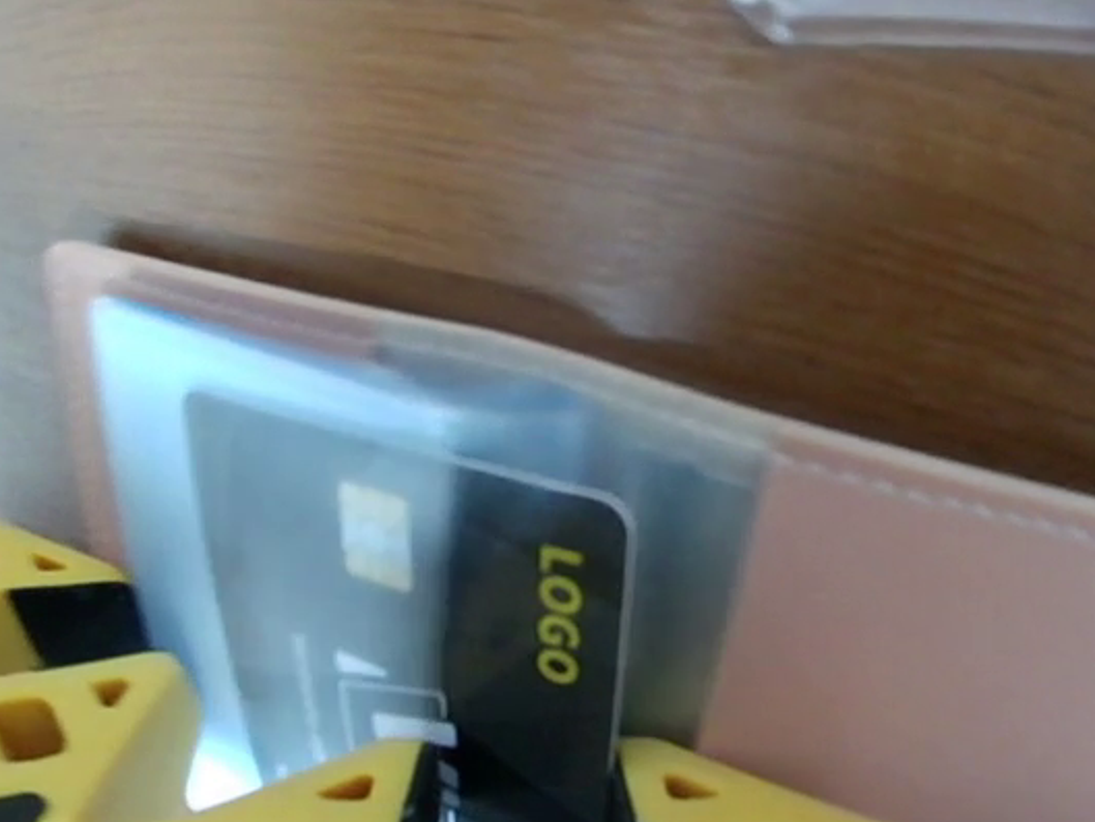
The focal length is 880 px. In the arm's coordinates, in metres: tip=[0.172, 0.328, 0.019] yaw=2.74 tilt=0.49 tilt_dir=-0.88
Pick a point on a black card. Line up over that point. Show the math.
Black card: pixel (541, 551)
Where the gripper would land: (564, 749)
Error right in the image: about -0.001 m
Error up in the image: about 0.030 m
Image right, in the arm's axes = (cos(yaw), sin(yaw)) = (cos(2.74), sin(2.74)) = (-0.920, 0.391)
Image up, in the arm's axes = (-sin(yaw), cos(yaw)) = (-0.391, -0.920)
Move = error right * image right + error up * image up = -0.001 * (-0.920, 0.391) + 0.030 * (-0.391, -0.920) = (-0.011, -0.028) m
Goal = tip + move = (0.172, 0.328) + (-0.011, -0.028) = (0.161, 0.300) m
Distance to move = sqrt((-0.011)^2 + (-0.028)^2) = 0.030 m
Lined up to begin with (within 0.02 m)? 0.030 >= 0.02, so no
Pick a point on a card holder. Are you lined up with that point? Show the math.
Card holder: pixel (1029, 673)
Where the gripper would land: (564, 749)
Error right in the image: about 0.047 m
Error up in the image: about 0.021 m
Image right, in the arm's axes = (cos(yaw), sin(yaw)) = (cos(2.74), sin(2.74)) = (-0.920, 0.391)
Image up, in the arm's axes = (-sin(yaw), cos(yaw)) = (-0.391, -0.920)
Move = error right * image right + error up * image up = 0.047 * (-0.920, 0.391) + 0.021 * (-0.391, -0.920) = (-0.051, -0.001) m
Goal = tip + move = (0.172, 0.328) + (-0.051, -0.001) = (0.121, 0.327) m
Distance to move = sqrt((-0.051)^2 + (-0.001)^2) = 0.051 m
Lined up (within 0.02 m)? 0.051 >= 0.02, so no
